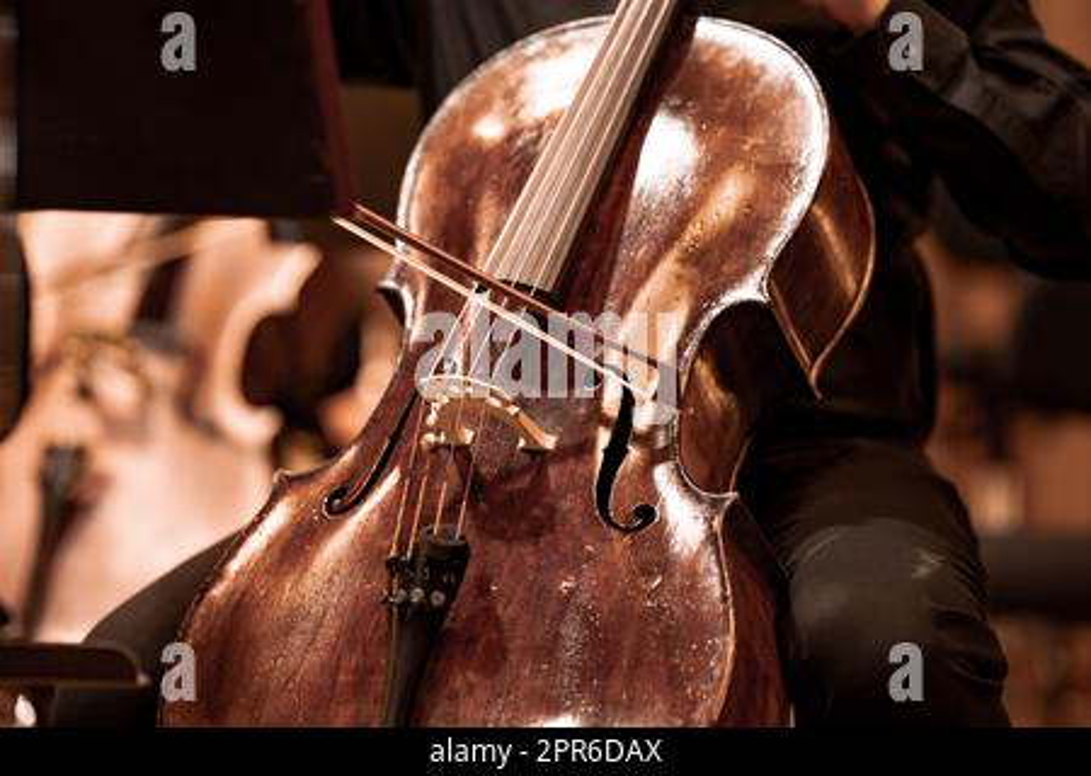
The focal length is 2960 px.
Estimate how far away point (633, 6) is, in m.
2.553
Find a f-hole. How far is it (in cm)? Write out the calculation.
Pixel: (614, 469)
Opposite edges: (621, 532), (624, 389)
Size in the image = sqrt((624 - 621)^2 + (532 - 389)^2) = 143 px
Real size ≈ 11.3 cm
Distance from the camera = focal length * real size / size in the image = 2960 * 11.3 / 143 = 233.9 cm
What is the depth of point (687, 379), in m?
2.388
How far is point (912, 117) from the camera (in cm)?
266.0
